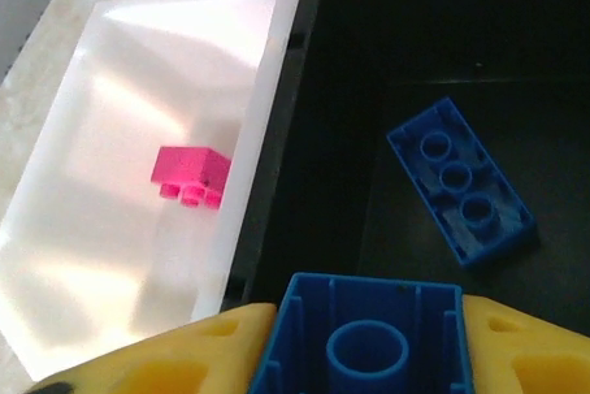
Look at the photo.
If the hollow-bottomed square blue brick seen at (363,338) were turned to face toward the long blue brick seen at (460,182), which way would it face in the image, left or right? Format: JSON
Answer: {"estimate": "right"}
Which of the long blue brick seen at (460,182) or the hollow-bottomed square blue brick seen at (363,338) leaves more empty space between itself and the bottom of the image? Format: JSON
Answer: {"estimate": "the long blue brick"}
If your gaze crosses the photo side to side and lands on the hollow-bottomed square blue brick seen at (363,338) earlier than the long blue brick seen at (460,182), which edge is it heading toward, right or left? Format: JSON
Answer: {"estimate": "right"}
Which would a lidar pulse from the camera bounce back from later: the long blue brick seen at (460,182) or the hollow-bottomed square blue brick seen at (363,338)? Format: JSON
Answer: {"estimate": "the long blue brick"}
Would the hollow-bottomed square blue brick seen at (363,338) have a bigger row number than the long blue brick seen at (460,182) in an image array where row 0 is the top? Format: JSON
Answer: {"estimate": "yes"}
